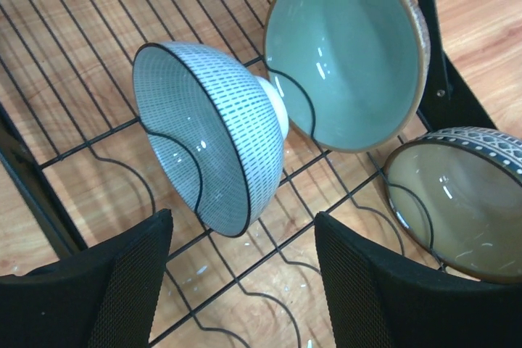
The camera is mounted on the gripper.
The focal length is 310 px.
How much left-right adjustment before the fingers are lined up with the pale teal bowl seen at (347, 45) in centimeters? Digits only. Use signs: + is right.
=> +7.1
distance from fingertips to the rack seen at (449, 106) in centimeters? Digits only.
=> 19.9
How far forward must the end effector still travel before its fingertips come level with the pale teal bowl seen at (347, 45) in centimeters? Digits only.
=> 13.0
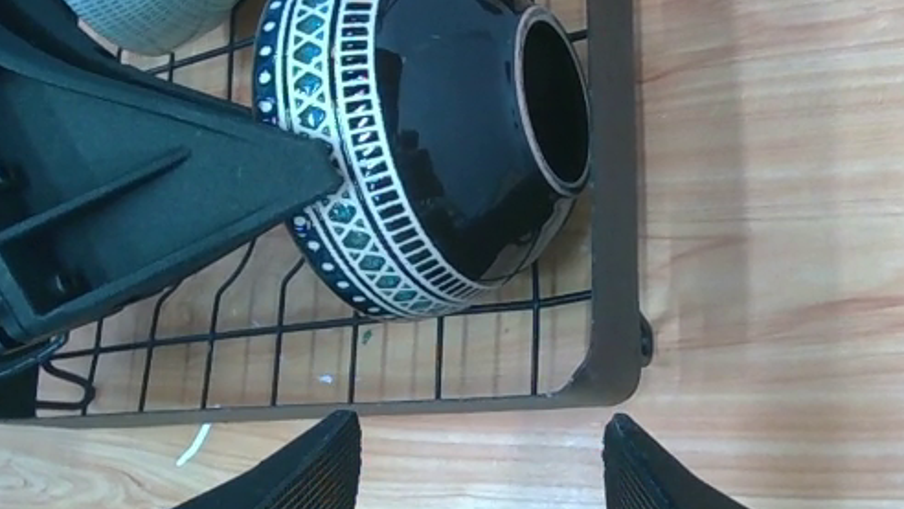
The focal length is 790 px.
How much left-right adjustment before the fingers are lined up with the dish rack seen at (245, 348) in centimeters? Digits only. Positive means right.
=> -11.0
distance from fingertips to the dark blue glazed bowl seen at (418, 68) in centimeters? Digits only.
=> 9.4
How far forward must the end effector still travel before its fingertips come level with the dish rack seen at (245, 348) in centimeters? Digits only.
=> 13.2
